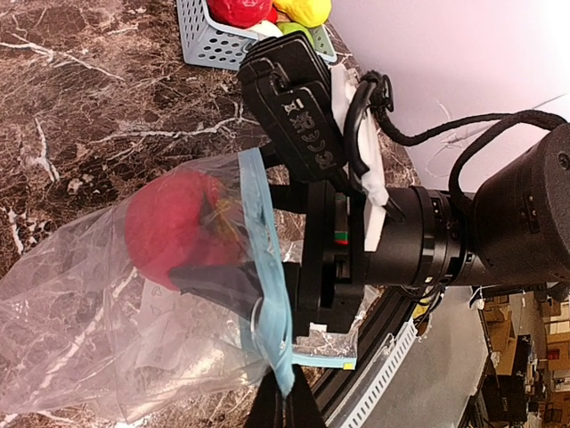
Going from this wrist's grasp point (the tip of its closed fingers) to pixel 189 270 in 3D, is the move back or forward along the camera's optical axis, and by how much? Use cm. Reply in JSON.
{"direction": "forward", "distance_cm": 6.0}

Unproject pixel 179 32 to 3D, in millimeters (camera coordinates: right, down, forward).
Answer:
(-131, -243, 344)

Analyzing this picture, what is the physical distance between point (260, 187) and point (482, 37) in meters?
0.654

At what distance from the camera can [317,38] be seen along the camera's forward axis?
0.411 m

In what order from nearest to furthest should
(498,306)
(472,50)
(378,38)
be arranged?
(472,50), (378,38), (498,306)

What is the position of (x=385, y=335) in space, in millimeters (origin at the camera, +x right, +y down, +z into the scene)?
(171, 191, 439)

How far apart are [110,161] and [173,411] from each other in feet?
0.807

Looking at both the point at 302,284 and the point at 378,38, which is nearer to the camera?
the point at 302,284

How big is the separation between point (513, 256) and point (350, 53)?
2.126 feet

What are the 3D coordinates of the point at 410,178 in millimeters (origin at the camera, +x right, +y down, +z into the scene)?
(285, -78, 612)

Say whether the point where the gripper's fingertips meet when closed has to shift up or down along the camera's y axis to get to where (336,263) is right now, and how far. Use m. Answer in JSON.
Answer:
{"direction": "up", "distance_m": 0.033}

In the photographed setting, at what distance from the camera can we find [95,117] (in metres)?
0.259

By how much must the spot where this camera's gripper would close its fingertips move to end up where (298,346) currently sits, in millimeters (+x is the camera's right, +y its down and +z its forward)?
(22, 99, 241)

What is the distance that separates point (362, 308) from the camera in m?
0.419

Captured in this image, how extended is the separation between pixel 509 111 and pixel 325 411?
26.16 inches

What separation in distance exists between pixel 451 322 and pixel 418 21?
68.0 centimetres

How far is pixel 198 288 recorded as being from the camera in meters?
0.148

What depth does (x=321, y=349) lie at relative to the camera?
1.121 feet

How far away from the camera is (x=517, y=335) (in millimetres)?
2883

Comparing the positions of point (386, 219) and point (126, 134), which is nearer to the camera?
point (386, 219)

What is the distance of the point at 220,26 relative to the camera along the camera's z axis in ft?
0.902

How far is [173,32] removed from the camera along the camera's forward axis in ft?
1.109

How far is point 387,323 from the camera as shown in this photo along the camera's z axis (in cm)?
44.9

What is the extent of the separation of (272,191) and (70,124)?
21.1 centimetres

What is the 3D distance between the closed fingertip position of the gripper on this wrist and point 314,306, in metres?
0.038

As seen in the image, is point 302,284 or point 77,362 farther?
point 77,362

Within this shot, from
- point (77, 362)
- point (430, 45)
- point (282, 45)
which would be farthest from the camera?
point (430, 45)
